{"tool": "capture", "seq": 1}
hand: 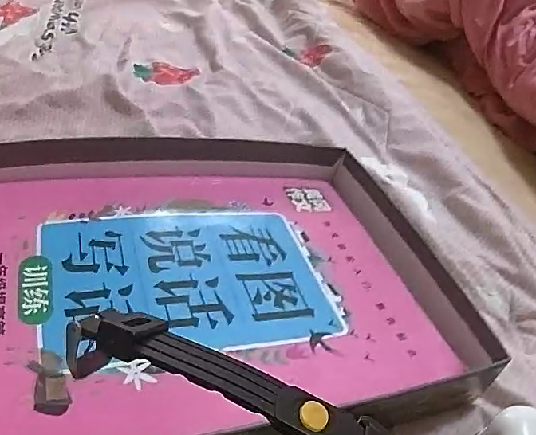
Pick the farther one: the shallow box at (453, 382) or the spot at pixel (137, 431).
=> shallow box at (453, 382)
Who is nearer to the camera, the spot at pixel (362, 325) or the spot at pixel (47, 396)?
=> spot at pixel (47, 396)
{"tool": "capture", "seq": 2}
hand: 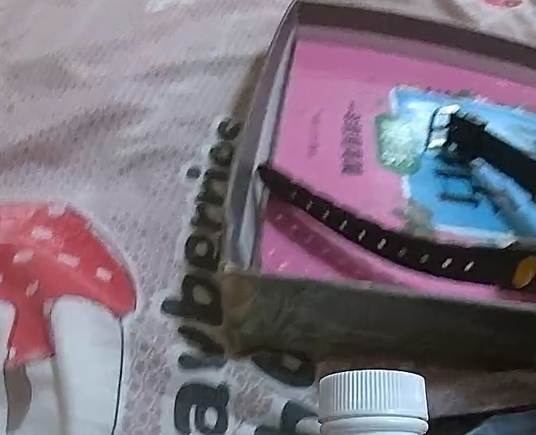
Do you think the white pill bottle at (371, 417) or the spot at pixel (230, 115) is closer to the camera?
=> white pill bottle at (371, 417)
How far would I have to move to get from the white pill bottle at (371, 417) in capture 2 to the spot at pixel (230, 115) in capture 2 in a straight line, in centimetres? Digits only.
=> 17.9
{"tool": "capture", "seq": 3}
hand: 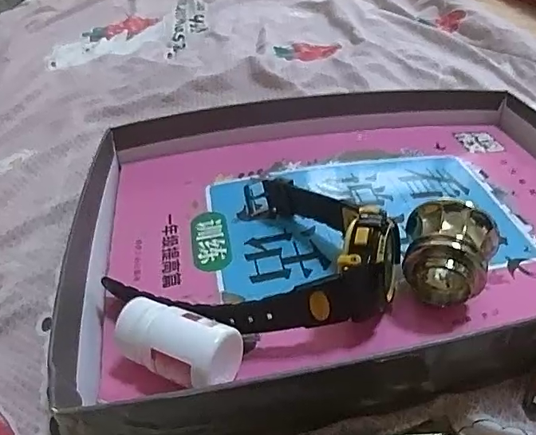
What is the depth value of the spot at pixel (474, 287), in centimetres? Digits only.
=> 19.3
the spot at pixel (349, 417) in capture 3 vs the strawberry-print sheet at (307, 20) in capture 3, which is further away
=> strawberry-print sheet at (307, 20) in capture 3
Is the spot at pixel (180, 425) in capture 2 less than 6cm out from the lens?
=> No
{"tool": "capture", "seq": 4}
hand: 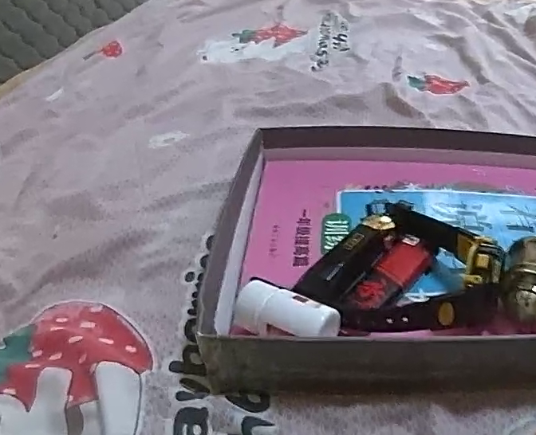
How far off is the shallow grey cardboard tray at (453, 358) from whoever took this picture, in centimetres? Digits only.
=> 20.1
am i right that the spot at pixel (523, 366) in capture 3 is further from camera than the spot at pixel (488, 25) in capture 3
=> No
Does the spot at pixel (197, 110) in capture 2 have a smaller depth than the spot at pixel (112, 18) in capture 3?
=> Yes
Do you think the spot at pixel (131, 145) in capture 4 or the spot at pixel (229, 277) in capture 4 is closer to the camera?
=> spot at pixel (229, 277) in capture 4
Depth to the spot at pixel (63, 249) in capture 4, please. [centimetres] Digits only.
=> 32.3
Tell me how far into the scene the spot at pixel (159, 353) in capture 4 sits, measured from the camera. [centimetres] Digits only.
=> 24.8
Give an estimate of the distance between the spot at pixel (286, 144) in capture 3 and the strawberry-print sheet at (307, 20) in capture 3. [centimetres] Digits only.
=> 32.8
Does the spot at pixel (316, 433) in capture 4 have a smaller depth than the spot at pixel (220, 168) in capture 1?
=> Yes
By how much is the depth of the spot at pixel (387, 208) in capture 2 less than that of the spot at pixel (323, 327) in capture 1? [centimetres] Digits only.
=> 7.4
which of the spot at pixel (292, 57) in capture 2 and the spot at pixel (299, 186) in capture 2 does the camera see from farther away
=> spot at pixel (292, 57) in capture 2
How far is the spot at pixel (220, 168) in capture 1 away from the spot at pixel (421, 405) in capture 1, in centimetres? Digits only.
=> 22.6
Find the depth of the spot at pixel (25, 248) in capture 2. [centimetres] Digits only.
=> 17.1
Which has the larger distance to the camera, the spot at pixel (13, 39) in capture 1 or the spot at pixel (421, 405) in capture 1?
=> spot at pixel (13, 39) in capture 1
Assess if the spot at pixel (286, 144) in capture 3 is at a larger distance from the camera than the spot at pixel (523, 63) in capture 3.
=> No
